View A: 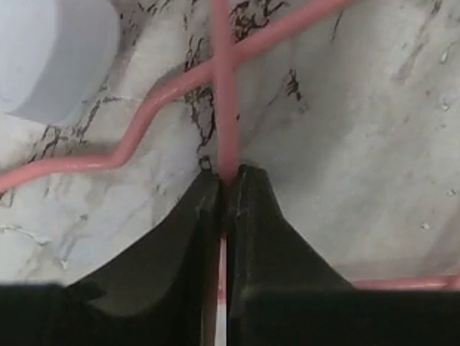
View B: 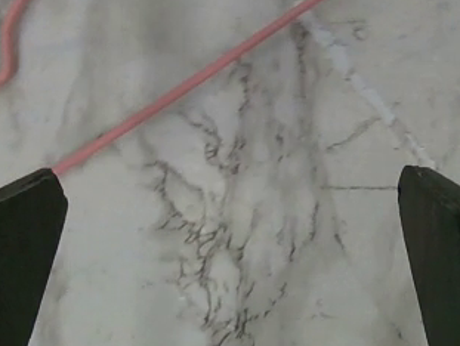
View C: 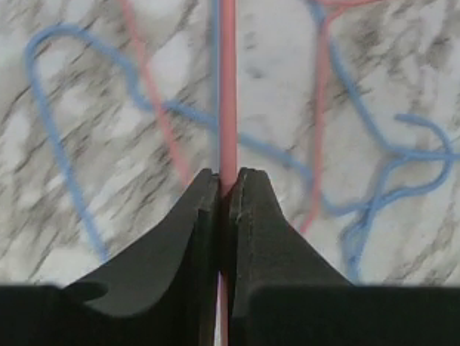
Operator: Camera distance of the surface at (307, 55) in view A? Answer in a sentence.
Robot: The distance between the camera and the surface at (307, 55) in view A comes out to 135 millimetres.
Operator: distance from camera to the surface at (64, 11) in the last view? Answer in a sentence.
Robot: Looking through the camera, the surface at (64, 11) in the last view is about 337 millimetres away.
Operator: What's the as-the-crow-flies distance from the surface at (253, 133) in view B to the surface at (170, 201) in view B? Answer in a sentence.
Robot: From the surface at (253, 133) in view B to the surface at (170, 201) in view B it is 47 millimetres.
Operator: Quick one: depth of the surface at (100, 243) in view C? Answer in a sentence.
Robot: The scene depth at the surface at (100, 243) in view C is 345 millimetres.
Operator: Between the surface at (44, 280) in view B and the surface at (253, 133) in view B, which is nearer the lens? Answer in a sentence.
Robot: When the surface at (253, 133) in view B and the surface at (44, 280) in view B are compared by distance to the camera, the closer is the surface at (44, 280) in view B.
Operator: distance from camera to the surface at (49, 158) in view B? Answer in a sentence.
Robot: The camera sees the surface at (49, 158) in view B at a depth of 254 millimetres.
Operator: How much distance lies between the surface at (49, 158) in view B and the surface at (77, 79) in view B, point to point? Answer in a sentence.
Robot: The actual distance between the surface at (49, 158) in view B and the surface at (77, 79) in view B is close to 37 millimetres.
